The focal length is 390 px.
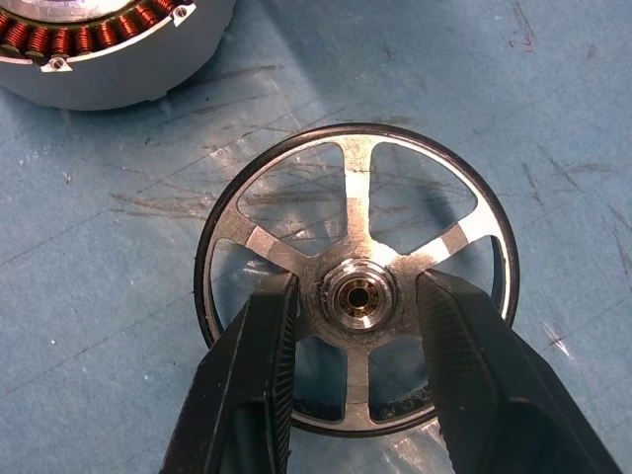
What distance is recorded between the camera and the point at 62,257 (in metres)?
0.124

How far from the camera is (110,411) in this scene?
12.0cm

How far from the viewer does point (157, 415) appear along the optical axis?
12.0cm

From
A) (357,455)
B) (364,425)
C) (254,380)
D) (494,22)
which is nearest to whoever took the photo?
(254,380)

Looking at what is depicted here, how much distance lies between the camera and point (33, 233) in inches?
4.91

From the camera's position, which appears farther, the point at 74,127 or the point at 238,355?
the point at 74,127

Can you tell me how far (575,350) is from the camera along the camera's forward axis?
0.129 m

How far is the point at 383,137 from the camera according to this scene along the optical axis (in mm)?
100

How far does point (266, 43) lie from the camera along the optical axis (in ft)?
0.436

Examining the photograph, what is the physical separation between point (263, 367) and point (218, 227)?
0.048 m

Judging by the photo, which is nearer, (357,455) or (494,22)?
(357,455)

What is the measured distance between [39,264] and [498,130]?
0.160 meters

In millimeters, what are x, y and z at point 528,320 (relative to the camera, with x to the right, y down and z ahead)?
(71, 27, 129)

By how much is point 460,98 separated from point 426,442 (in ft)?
0.374

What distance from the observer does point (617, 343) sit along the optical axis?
13.0 cm

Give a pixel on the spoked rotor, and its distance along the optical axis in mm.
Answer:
(355,281), 96 mm

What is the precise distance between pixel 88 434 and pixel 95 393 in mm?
12

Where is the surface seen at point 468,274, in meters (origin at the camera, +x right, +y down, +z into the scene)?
(0.049, 0.011, 0.123)
